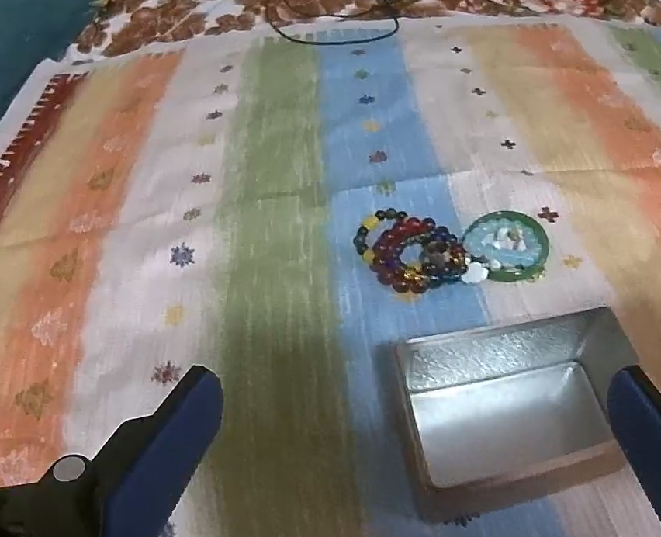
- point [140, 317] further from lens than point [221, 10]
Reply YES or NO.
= NO
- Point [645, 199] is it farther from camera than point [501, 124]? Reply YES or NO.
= NO
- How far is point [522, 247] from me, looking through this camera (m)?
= 0.38
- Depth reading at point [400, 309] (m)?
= 0.36
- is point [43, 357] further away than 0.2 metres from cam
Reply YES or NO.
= YES
